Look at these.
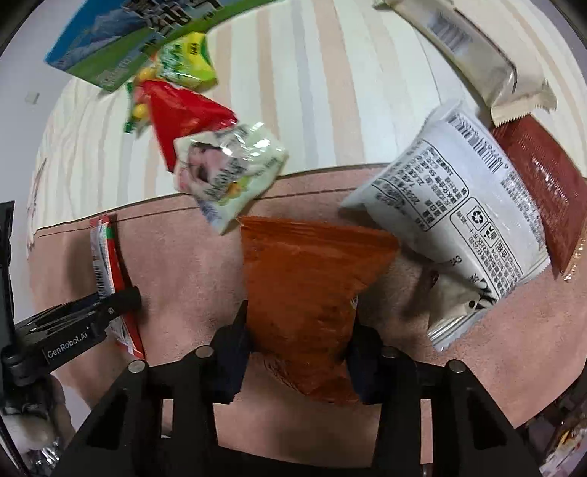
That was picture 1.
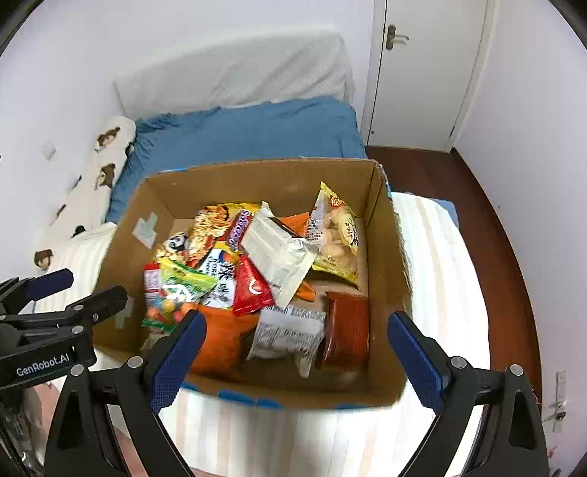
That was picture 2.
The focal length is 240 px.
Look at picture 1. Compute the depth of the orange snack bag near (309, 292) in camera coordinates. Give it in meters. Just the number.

0.080

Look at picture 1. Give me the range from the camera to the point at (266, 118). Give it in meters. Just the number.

0.121

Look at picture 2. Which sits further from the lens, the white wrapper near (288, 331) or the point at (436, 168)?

point at (436, 168)

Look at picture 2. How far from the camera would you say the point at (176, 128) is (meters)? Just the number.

1.267

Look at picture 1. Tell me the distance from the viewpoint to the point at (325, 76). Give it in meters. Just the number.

0.110

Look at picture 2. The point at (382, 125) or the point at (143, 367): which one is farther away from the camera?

point at (382, 125)

